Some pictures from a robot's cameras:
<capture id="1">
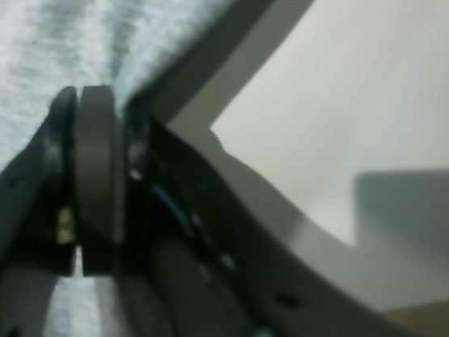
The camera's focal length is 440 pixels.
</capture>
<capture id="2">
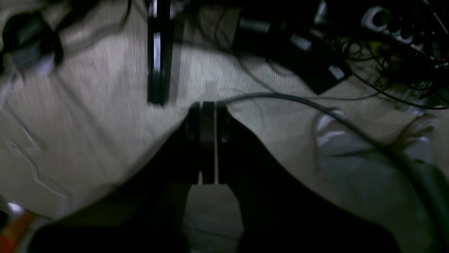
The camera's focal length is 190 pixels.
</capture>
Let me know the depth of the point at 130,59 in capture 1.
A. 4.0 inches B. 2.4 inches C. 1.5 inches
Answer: A. 4.0 inches
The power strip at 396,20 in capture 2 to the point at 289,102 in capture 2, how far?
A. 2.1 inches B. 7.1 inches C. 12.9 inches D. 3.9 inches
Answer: C. 12.9 inches
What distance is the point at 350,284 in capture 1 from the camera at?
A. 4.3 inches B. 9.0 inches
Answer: A. 4.3 inches
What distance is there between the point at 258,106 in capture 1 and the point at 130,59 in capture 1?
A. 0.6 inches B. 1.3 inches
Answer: B. 1.3 inches
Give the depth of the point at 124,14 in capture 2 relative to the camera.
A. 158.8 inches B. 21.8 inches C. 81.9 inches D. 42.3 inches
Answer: B. 21.8 inches
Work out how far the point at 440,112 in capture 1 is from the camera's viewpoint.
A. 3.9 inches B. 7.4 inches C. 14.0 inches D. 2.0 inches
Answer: A. 3.9 inches
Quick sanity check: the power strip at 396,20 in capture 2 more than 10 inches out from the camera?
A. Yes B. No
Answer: A. Yes
